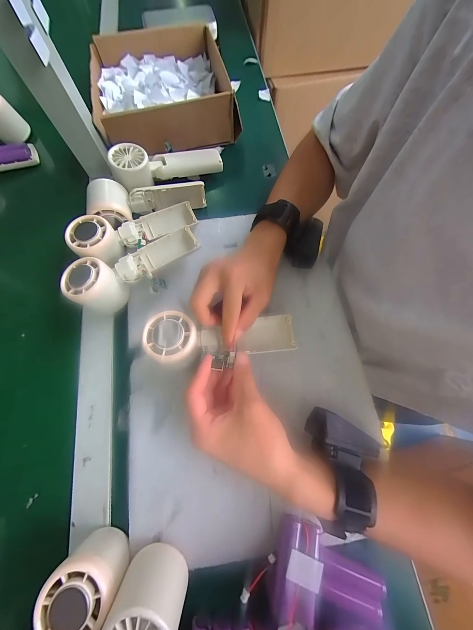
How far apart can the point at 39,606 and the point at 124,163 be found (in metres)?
0.46

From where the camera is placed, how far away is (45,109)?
29.3 cm

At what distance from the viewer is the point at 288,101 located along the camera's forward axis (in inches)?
24.25

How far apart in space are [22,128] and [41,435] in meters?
0.76

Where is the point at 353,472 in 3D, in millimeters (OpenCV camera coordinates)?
(106, 144, 211)

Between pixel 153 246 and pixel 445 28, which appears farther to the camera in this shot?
pixel 153 246

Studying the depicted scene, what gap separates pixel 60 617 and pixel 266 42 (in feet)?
3.31

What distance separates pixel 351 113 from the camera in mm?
258

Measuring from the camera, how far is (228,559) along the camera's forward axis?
224 mm

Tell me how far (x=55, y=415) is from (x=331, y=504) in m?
0.85

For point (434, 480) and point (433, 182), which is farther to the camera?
point (434, 480)

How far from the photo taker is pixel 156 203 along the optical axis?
1.133 ft

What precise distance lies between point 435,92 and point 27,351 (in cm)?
98.8

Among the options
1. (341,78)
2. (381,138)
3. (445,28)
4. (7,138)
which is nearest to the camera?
(445,28)

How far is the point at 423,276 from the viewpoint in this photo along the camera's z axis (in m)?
0.20

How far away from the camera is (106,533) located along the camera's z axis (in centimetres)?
23.0

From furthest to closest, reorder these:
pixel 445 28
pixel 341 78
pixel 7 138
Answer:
pixel 341 78, pixel 7 138, pixel 445 28

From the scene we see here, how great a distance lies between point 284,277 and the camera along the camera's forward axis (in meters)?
0.32

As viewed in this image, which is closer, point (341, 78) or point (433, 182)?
point (433, 182)

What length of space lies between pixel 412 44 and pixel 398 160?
85mm

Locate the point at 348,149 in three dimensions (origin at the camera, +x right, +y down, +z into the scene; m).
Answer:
(0.136, -0.202, 0.283)

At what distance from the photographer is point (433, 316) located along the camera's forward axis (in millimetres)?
202

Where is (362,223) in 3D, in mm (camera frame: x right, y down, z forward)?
(142, -103, 261)
